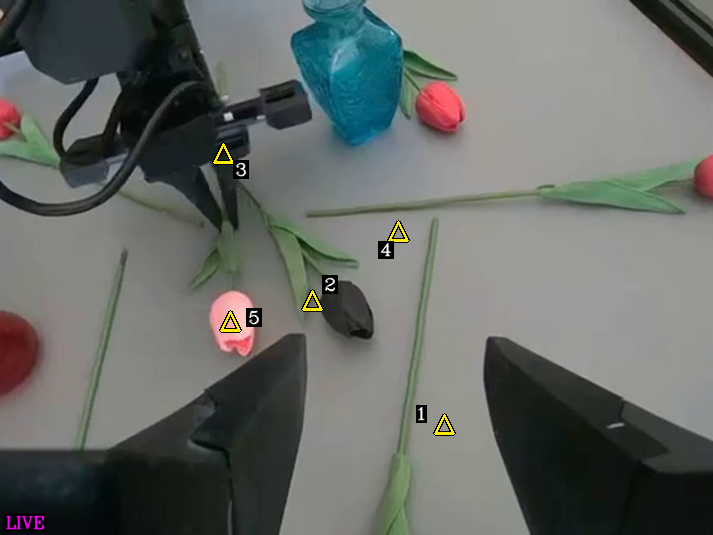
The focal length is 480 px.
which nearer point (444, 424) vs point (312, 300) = point (444, 424)
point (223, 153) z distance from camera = 34 cm
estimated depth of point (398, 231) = 38 cm
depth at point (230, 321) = 34 cm
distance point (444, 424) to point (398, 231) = 15 cm
